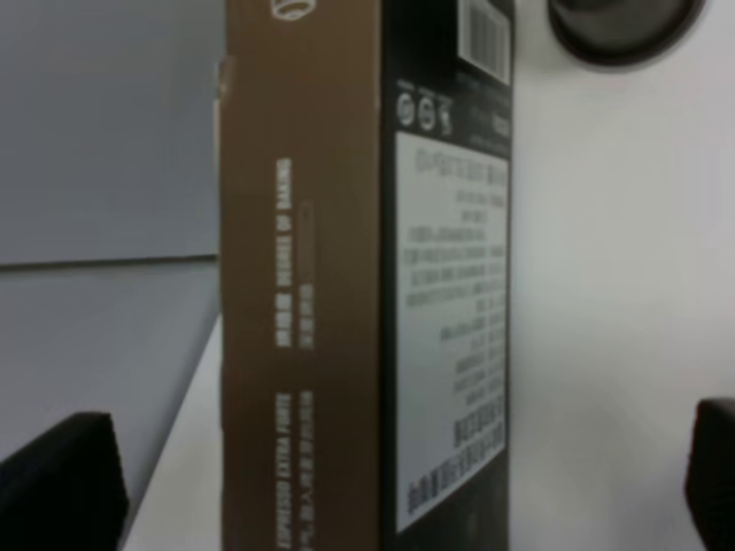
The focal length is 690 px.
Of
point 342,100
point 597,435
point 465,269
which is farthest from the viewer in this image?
point 597,435

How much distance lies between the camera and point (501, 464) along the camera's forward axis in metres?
0.161

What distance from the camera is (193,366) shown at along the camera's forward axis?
0.723 ft

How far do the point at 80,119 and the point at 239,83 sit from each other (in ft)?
0.170

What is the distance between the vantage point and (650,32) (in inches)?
5.64

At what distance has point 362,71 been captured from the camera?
10.7 cm

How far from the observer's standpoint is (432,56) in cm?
12.1

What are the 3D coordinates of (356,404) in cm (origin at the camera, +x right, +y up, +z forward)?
(-0.3, -2.0, 11.1)

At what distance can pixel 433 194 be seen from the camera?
124 millimetres

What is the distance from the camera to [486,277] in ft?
0.485

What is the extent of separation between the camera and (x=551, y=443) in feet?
0.534

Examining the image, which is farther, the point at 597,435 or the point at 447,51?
the point at 597,435

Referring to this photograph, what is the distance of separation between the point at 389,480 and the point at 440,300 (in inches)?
1.32

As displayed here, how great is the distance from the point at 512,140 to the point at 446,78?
0.129 feet

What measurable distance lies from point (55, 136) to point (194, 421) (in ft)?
0.341

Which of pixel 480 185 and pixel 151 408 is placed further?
pixel 151 408

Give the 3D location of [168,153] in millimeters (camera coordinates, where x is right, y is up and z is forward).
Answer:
(-51, 32, 175)

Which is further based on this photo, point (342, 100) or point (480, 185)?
point (480, 185)

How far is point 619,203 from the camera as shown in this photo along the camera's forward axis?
154 mm

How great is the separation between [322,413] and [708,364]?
0.084 meters

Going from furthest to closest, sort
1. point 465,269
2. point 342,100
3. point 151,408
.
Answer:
1. point 151,408
2. point 465,269
3. point 342,100

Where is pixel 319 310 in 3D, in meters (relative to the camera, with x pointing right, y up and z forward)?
(-0.009, -0.005, 0.113)

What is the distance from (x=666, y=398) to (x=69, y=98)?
0.141 meters
